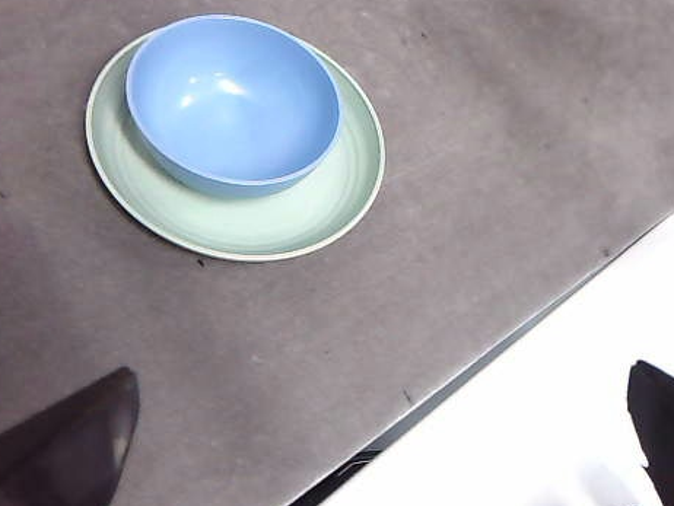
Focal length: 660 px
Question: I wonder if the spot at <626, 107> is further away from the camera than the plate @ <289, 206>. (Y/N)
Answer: Y

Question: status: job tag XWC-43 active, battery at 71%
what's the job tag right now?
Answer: XWC-43

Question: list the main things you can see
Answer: blue bowl, pale green plate, grey surface, dark gripper tips

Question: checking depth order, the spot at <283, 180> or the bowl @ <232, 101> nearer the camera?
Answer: The spot at <283, 180>

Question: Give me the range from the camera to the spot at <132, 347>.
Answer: 40 cm

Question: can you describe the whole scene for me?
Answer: a shiny blue bowl is sitting on a pale green plate on a grey surface. the surface's edge runs diagonally across the lower right, with a bright white area beyond it. two dark gripper tips poke in from the bottom left and the right side.

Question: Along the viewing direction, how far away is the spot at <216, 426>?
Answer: 39 cm

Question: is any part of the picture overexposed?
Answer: yes, the lower right area

